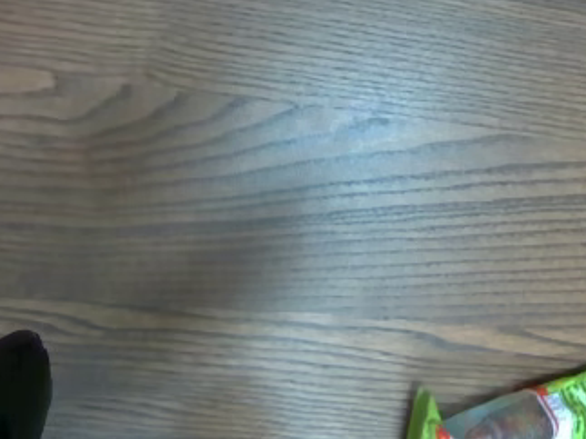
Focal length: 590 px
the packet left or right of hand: Right.
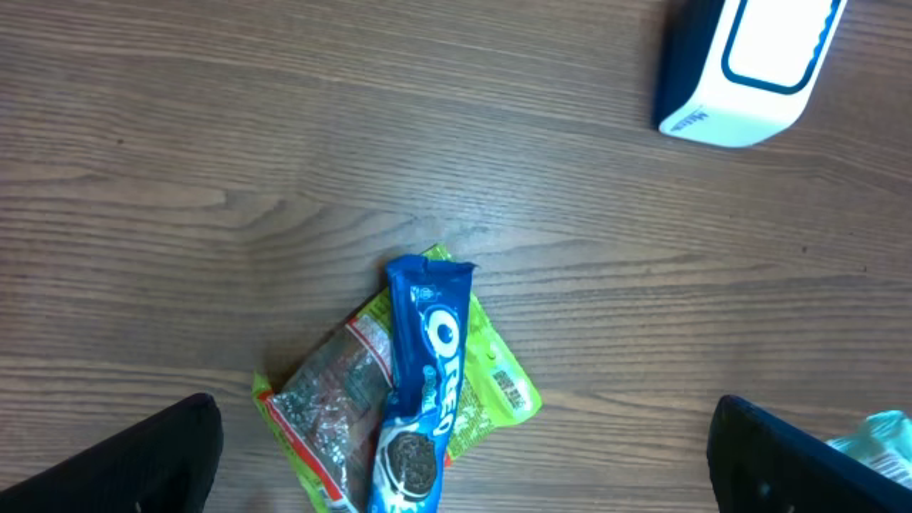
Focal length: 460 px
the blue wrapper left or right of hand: Left.
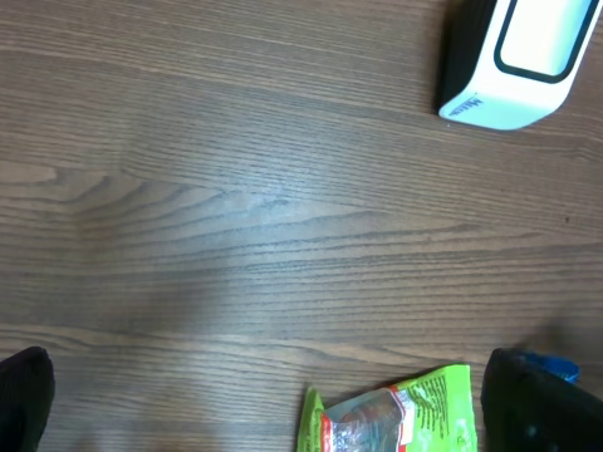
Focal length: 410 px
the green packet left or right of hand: Right.
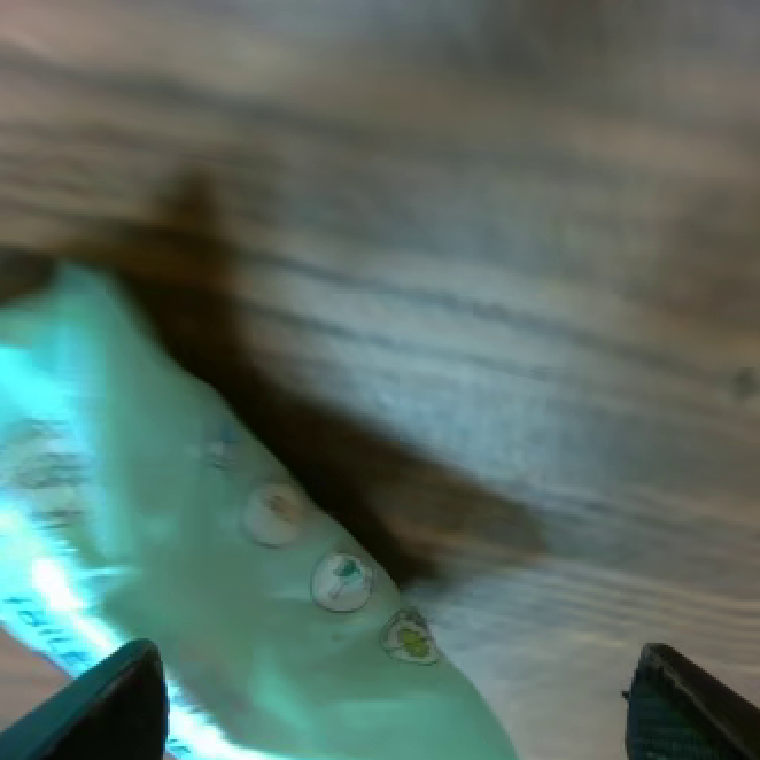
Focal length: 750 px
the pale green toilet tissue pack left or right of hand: Left.
